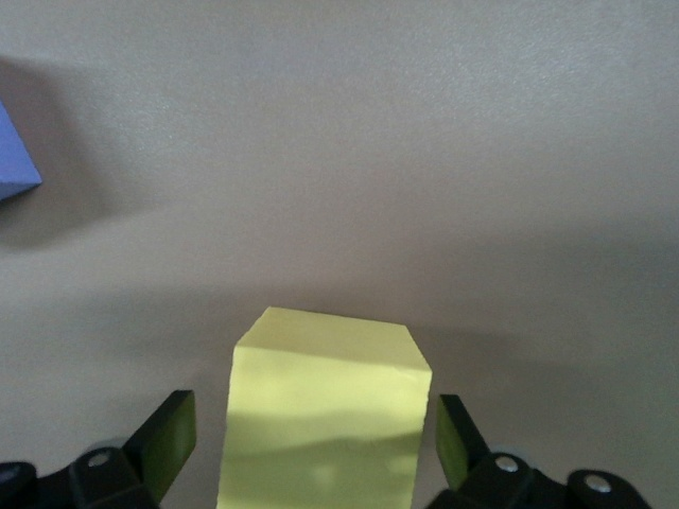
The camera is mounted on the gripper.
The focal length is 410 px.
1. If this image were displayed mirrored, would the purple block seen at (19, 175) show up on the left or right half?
Right.
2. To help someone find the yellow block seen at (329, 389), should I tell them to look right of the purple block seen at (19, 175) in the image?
Yes.
